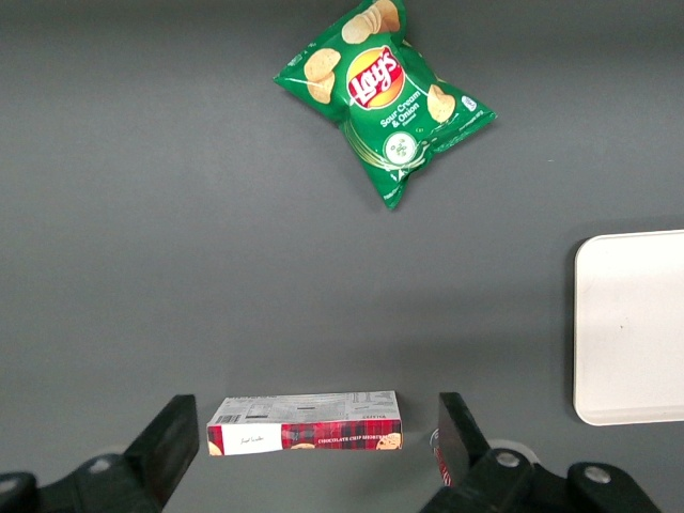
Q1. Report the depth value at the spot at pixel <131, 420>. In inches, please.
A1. The camera is 23.1 inches from the spot at pixel <131, 420>.

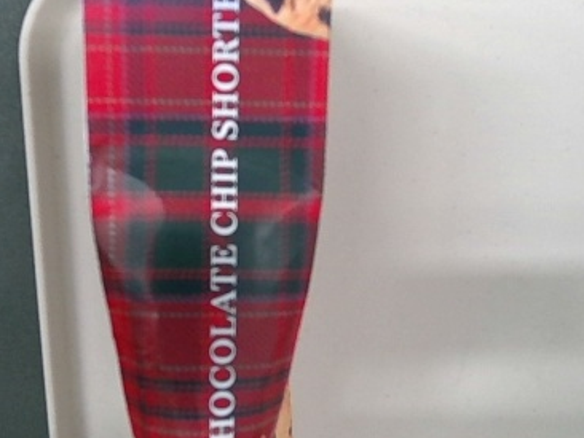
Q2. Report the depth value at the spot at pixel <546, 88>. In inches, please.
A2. The camera is 8.6 inches from the spot at pixel <546, 88>.

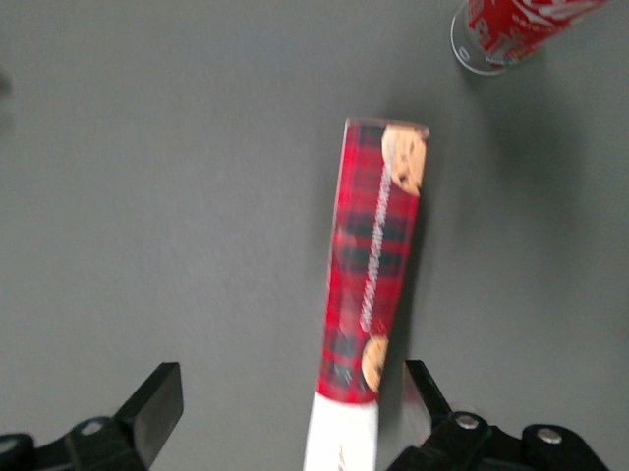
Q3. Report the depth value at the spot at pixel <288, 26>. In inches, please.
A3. The camera is 10.0 inches from the spot at pixel <288, 26>.

